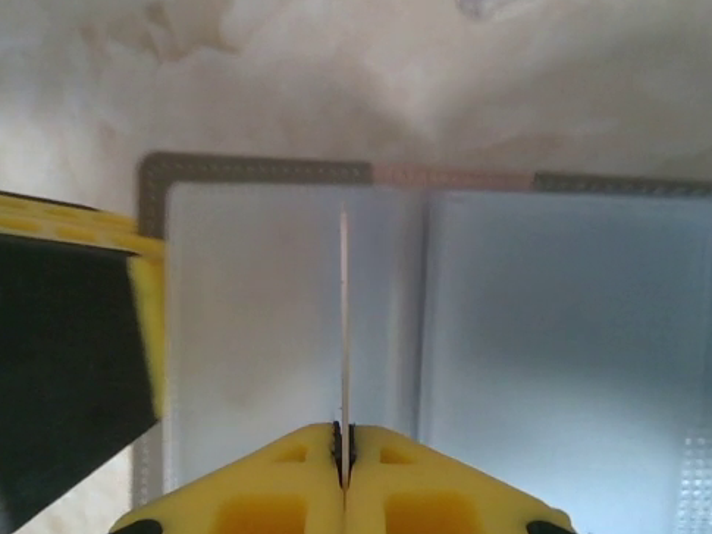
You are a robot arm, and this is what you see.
The camera sees the spot at (391, 138) at a depth of 0.150 meters.
Relative to the camera, the spot at (598, 56) sits at a depth of 0.122 meters.
The distance from the camera to the spot at (470, 228) comes out to 0.137 meters.
Of the spot at (288, 474) and the spot at (574, 235), the one in front from the camera's view is the spot at (288, 474).
The distance from the camera to the spot at (480, 322) is 0.136 meters.
